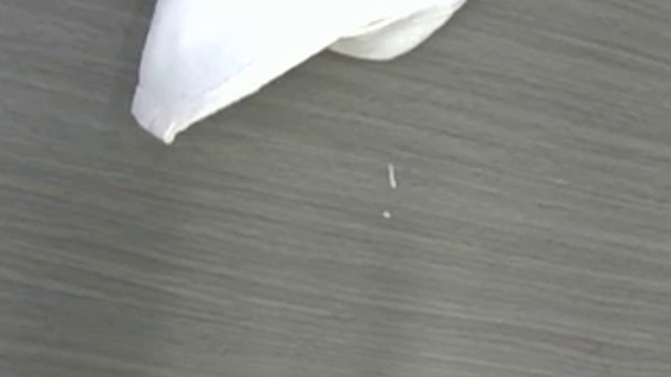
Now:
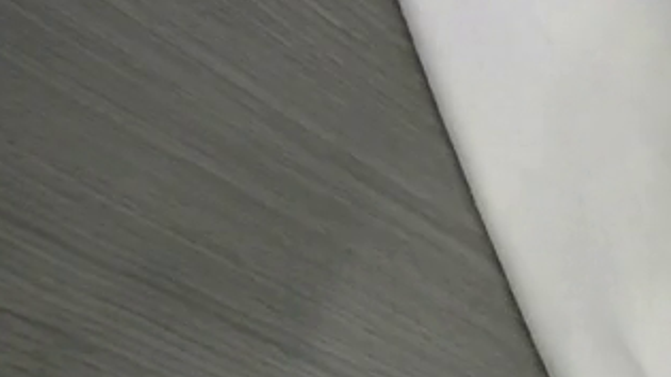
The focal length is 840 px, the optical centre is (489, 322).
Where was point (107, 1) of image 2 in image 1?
[155, 375]
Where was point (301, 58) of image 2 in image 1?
[308, 352]
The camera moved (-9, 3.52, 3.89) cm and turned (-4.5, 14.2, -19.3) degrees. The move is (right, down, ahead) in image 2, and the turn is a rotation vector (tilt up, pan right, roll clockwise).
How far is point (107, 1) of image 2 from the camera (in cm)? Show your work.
Match in image 1: (155, 375)
Lens distortion: small
Corrected for the turn = (155, 375) rotated by (4.5, -14.2, 19.3) degrees = (-103, 144)
Shift in x = -103 - 107 = -210 px
Pixels from centre = -103 - 489 = -592 px
Depth = (focal length × move right - pixels from centre × move ahead) / shift = (840 × (-9) - (-592) × 3.89) / (-210) = (-7560 - (-2302.88)) / (-210) = -5257.12 / (-210) = 25.0 cm
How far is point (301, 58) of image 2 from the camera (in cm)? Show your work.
Match in image 1: (308, 352)
Lens distortion: small
Corrected for the turn = (308, 352) rotated by (4.5, -14.2, 19.3) degrees = (88, 182)
Shift in x = 88 - 301 = -213 px
Pixels from centre = 88 - 489 = -401 px
Depth = (focal length × move right - pixels from centre × move ahead) / shift = (840 × (-9) - (-401) × 3.89) / (-213) = (-7560 - (-1559.89)) / (-213) = -6000.11 / (-213) = 28.2 cm
